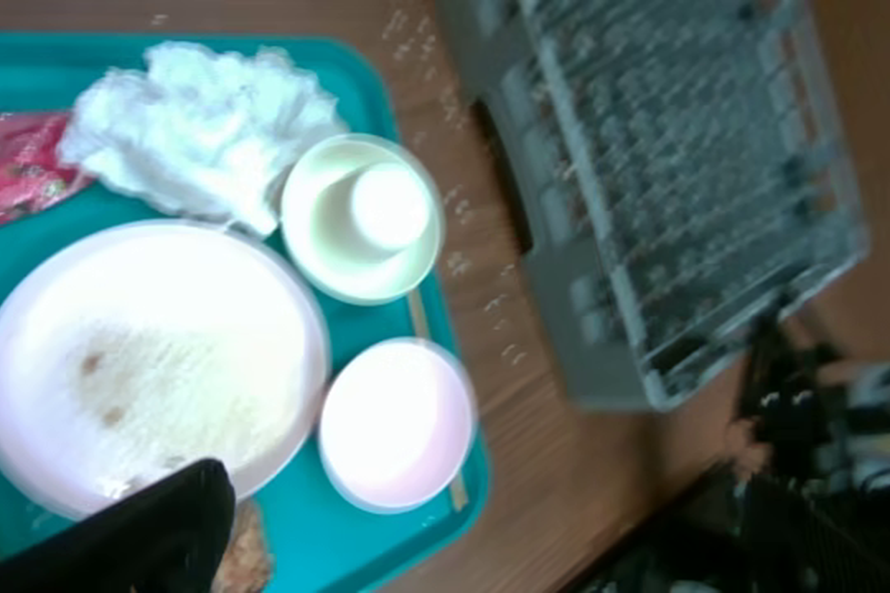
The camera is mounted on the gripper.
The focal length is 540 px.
Nudging the red snack wrapper so it sits further from the image's vertical centre line means moving it which way, right or left? Left.
If a marble started at the red snack wrapper and rolled straight toward the right edge of the photo, would it cross the photo's centre line? Yes.
